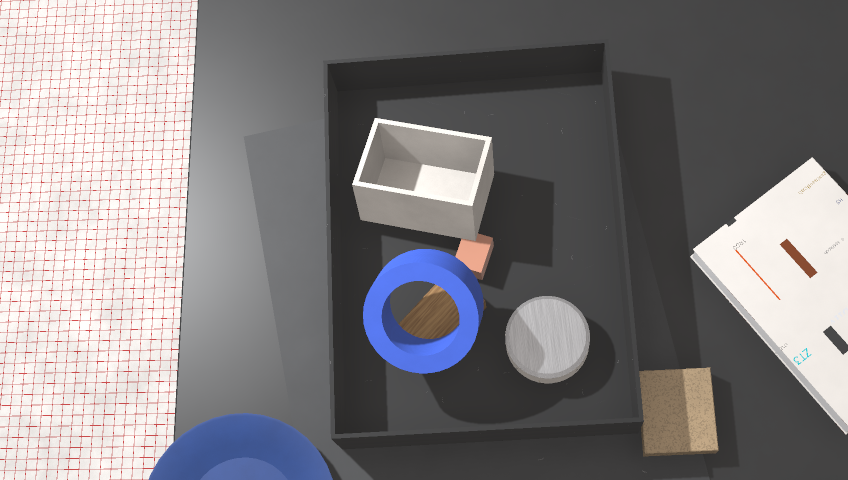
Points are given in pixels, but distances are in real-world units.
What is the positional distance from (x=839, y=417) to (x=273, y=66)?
0.710 meters

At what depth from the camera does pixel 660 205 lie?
1.361 m

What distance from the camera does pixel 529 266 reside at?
53.13 inches

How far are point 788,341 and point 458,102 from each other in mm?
431

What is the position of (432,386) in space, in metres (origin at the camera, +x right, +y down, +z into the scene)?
(0.009, 0.150, 1.321)

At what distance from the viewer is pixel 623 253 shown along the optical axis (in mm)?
1276

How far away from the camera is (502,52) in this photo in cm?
135.0

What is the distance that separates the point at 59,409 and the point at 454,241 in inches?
37.09

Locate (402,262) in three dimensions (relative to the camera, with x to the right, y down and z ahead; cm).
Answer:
(-2.1, 2.2, 123.3)

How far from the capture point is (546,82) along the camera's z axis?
1.409 m

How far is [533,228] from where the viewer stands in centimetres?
136.1

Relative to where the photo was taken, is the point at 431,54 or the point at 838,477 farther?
the point at 431,54

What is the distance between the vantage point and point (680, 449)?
1.262 meters

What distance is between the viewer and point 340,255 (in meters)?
1.364

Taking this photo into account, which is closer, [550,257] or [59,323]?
[550,257]

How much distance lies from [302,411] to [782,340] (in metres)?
0.491

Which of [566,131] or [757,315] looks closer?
[757,315]
